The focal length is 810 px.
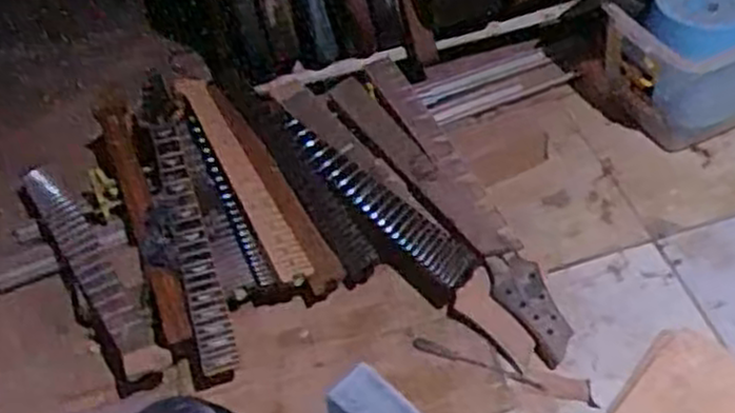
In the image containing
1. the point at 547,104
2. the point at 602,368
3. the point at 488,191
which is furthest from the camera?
the point at 547,104

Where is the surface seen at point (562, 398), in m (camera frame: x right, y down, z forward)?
(0.285, 0.280, 1.174)

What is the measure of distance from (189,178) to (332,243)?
273mm

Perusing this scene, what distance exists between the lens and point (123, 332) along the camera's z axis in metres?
1.218

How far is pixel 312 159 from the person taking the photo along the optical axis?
55.30 inches

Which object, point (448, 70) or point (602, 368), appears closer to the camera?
point (602, 368)

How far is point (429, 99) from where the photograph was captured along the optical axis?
1532 mm

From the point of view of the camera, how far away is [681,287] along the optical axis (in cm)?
129.2

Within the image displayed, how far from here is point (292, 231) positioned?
1.314m

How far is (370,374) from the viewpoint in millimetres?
516

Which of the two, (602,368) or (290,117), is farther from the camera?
(290,117)

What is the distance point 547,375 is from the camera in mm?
1199

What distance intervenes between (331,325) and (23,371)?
48.7 centimetres

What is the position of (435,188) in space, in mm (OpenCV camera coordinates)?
(114, -31, 1352)

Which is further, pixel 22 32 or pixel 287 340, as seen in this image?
pixel 22 32

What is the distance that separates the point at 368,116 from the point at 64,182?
55.8cm

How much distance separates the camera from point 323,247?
4.303 feet

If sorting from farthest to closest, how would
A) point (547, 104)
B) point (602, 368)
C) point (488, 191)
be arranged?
1. point (547, 104)
2. point (488, 191)
3. point (602, 368)

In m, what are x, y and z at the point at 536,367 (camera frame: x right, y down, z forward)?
(0.253, 0.240, 1.204)

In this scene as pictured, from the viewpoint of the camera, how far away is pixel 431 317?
1.262 metres

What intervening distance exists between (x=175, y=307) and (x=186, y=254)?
91 mm

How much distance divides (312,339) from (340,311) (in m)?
0.063

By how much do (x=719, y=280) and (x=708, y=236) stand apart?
89mm
